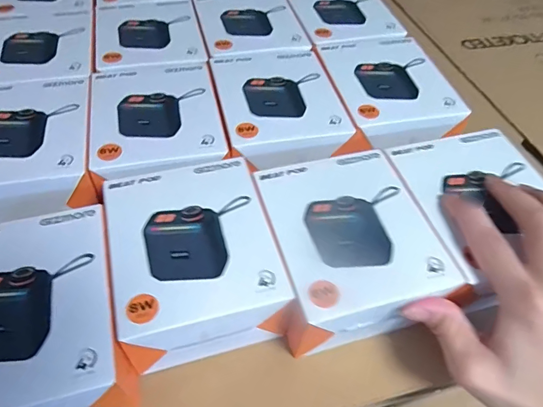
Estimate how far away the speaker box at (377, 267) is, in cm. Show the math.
Endpoints: (285, 337), (473, 291)
Physical span: about 13.1 cm
Span in the image = sqrt((473 - 285)^2 + (337 - 291)^2) = 194 px
Focal length: about 410 px
Distance = focal length * physical span / span in the image = 410 * 13.1 / 194 = 27.7 cm
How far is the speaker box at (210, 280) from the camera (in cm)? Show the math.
Endpoints: (165, 171), (213, 355)
Physical span: about 12.6 cm
Span in the image = sqrt((213 - 165)^2 + (355 - 171)^2) = 190 px
Distance = focal length * physical span / span in the image = 410 * 12.6 / 190 = 27.2 cm
